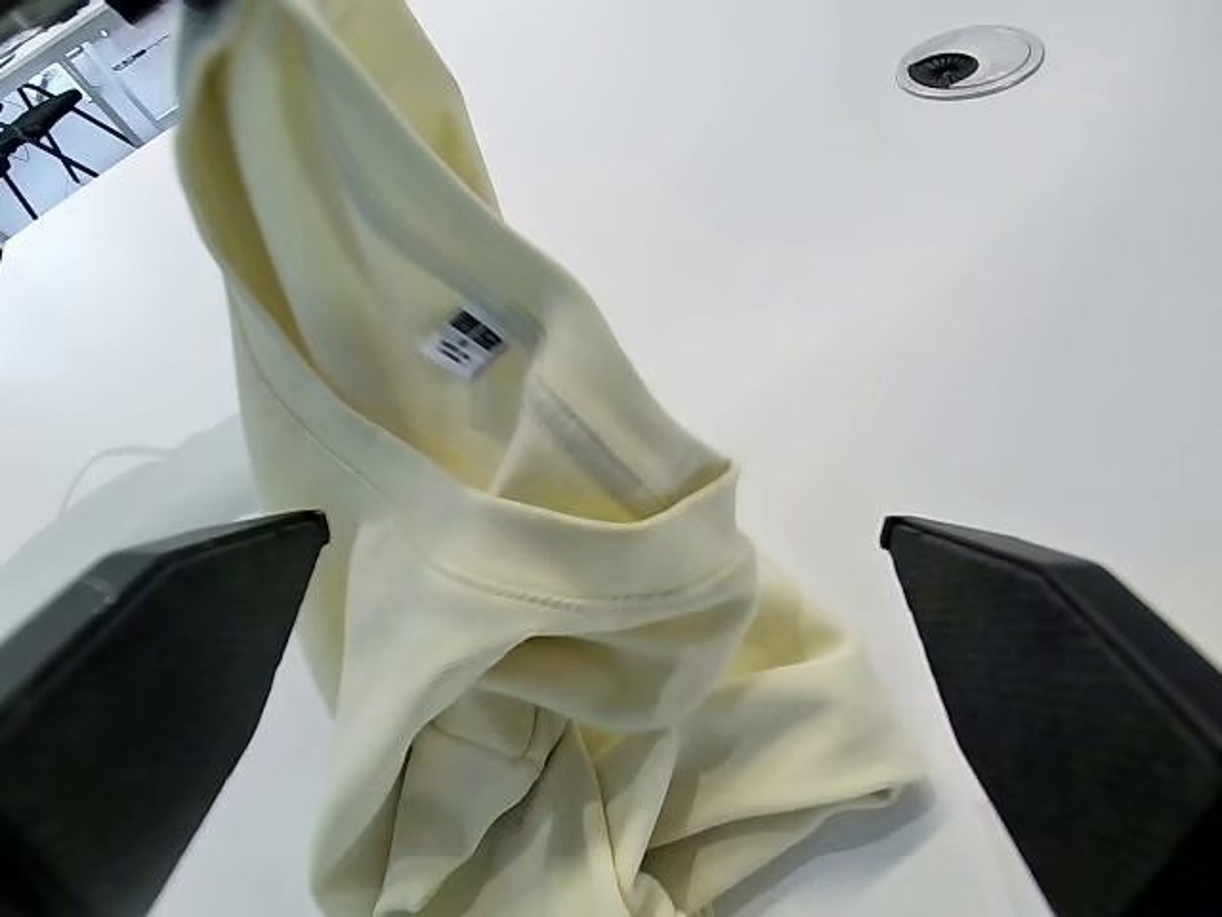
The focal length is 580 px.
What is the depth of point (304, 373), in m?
0.121
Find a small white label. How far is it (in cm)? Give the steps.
Pixel: (461, 342)
Edges: (446, 324), (490, 364)
Size in pixels = √((490 - 446)² + (364 - 324)²) = 59 px
True size ≈ 1.2 cm
Depth = focal length · true size / size in pixels = 580 · 1.2 / 59 = 11.8 cm
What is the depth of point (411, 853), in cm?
12.6
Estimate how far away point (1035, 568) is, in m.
0.065
